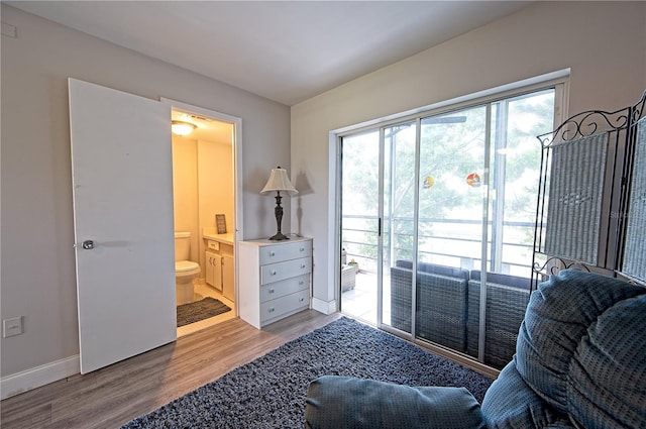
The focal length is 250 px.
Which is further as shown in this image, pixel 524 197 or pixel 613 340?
pixel 524 197

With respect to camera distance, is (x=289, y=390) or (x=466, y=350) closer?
(x=289, y=390)

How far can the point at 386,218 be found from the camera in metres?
2.54

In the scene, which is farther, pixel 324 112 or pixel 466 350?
pixel 324 112

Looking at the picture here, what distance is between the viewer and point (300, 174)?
127 inches

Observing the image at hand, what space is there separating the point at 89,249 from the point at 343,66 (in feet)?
8.40

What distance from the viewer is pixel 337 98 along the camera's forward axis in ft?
9.11

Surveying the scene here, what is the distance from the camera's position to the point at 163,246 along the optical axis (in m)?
2.23

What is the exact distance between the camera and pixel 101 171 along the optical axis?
190cm

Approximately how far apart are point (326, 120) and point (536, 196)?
2.07 meters

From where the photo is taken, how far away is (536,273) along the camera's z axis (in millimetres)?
1591

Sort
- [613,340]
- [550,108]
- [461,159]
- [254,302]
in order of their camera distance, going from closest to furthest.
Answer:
[613,340] → [550,108] → [461,159] → [254,302]

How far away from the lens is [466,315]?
206 centimetres

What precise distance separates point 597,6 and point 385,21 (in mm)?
1164

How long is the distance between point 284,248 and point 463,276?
174cm

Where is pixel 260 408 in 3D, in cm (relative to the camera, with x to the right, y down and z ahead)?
(-38, 119, 155)

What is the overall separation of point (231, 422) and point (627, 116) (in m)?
2.64

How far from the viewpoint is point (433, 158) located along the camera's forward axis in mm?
2191

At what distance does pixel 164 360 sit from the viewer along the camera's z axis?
2041mm

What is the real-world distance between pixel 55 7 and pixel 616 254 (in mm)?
3538

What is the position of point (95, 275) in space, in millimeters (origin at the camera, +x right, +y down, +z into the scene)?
(-1704, 453, 1890)

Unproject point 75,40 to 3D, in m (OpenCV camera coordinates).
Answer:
(-1.81, -1.27, 1.84)

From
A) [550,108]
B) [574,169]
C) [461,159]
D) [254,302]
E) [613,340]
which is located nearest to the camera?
[613,340]
